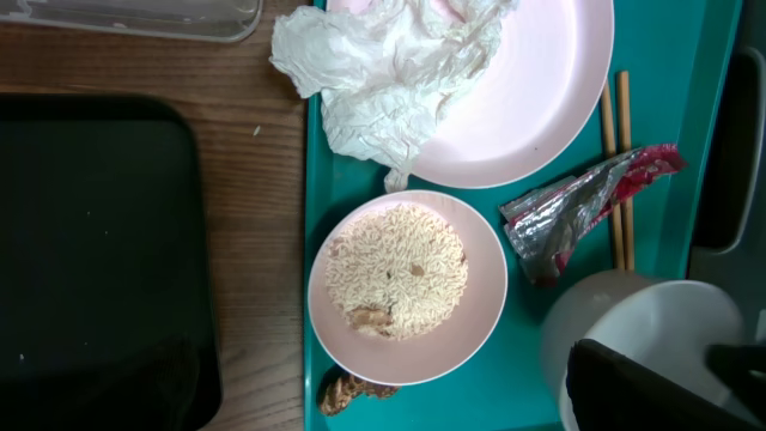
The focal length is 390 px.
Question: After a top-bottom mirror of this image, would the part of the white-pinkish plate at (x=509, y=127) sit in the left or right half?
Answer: right

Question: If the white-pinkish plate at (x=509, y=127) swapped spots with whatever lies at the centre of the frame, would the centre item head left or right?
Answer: right

